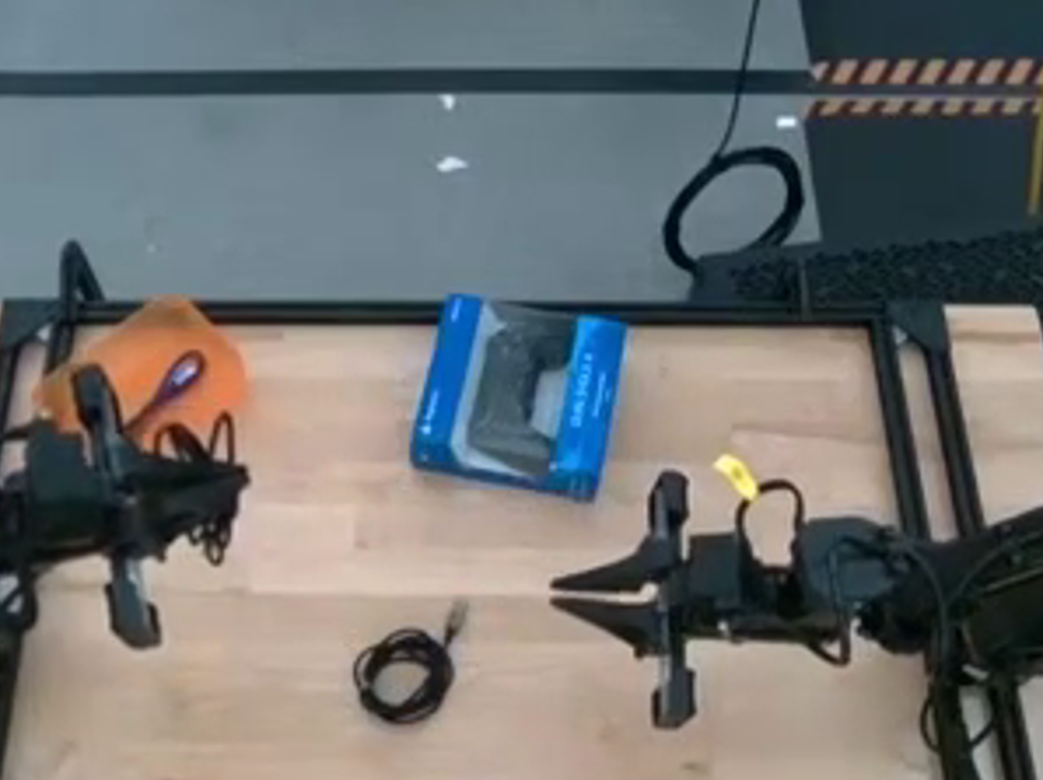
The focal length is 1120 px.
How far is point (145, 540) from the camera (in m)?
0.68
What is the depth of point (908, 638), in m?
0.78
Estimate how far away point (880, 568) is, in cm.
71.8
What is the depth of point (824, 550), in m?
0.72
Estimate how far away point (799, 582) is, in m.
0.74
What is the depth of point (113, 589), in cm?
66.4
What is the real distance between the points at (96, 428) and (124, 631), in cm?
14.3
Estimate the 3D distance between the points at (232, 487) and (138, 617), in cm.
10.3
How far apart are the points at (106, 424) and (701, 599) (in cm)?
40.5
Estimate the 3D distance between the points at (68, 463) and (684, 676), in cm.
41.8
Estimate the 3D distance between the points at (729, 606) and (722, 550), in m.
0.04
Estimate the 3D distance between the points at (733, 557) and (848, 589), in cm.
7.4
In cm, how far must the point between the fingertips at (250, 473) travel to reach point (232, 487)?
1.6
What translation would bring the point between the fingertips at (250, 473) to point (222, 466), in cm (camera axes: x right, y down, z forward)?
-1.7, -0.4, -0.7
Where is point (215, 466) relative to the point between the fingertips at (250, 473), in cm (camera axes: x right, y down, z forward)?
-2.1, -0.4, -0.8
